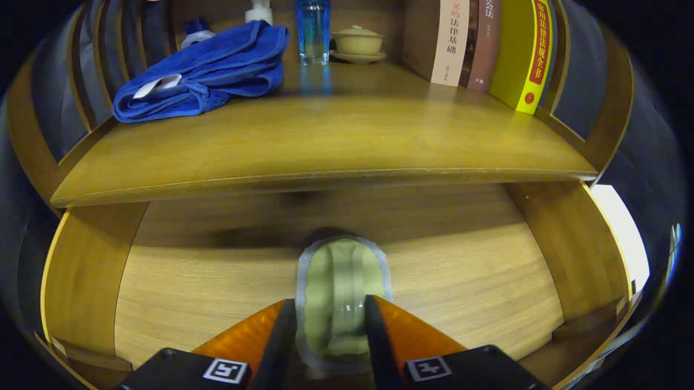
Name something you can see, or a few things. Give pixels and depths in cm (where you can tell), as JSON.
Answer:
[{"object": "blue glass", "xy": [312, 21]}, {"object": "small blue-capped bottle", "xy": [196, 32]}, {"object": "pump bottle", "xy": [258, 5]}, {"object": "folded blue towel", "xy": [203, 71], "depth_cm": 15.4}, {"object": "open drawer", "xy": [194, 294], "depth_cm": 17.2}, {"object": "lidded ceramic cup", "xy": [358, 43], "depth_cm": 27.8}]

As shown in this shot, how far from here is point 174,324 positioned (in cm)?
14.6

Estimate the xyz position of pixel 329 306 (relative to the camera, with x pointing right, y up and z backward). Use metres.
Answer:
(-0.010, -0.082, -0.141)

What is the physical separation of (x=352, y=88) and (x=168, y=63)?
19.5 centimetres

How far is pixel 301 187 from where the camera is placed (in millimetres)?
118

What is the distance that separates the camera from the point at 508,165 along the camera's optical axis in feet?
0.435

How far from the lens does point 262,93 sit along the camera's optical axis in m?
0.190

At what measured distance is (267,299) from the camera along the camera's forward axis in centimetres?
18.0

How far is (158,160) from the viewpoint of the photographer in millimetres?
122

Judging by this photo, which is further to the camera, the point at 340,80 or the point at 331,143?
the point at 340,80

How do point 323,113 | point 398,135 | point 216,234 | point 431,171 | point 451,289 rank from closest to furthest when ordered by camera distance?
point 431,171
point 398,135
point 323,113
point 451,289
point 216,234

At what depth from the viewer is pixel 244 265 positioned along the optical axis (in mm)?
202

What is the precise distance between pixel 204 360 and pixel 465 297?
214mm

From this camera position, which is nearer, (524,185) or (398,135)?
(398,135)

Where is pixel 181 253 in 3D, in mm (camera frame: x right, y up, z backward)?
(-171, -68, -201)

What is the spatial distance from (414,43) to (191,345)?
0.502 meters

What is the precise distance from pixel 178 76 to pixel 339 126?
0.158 metres

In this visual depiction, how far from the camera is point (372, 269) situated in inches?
6.74
